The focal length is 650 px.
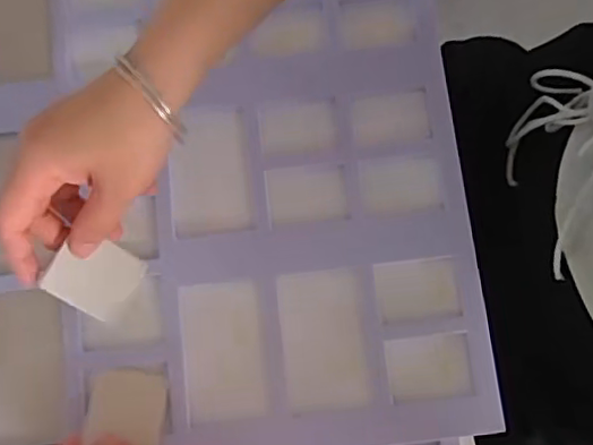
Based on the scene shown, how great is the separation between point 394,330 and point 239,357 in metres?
0.103

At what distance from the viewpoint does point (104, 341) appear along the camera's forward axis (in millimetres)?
427

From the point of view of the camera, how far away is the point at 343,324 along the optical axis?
1.428 feet

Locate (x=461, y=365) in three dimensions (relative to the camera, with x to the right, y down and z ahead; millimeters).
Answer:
(107, 92, 425)

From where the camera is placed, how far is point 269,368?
432 millimetres

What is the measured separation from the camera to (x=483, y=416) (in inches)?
16.44

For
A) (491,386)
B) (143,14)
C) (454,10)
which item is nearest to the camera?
(491,386)

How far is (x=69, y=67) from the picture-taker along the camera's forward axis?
475mm

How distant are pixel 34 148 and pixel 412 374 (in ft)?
0.871

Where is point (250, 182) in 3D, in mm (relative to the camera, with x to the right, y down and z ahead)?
(-31, -27, 446)

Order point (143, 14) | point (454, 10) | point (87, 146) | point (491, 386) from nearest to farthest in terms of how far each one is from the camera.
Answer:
point (87, 146)
point (491, 386)
point (143, 14)
point (454, 10)

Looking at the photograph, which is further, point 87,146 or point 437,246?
point 437,246

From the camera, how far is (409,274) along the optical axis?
437mm

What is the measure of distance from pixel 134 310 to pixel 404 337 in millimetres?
178

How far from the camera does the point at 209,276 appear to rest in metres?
0.437

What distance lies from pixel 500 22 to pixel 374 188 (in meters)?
0.260

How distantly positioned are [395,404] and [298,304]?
90mm

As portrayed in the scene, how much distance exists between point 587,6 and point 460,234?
277 mm

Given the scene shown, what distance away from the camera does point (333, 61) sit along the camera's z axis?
0.466 m

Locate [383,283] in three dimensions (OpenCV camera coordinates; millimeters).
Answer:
(58, 41, 438)

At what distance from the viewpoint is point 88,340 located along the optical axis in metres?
0.427

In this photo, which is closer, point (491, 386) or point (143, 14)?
point (491, 386)
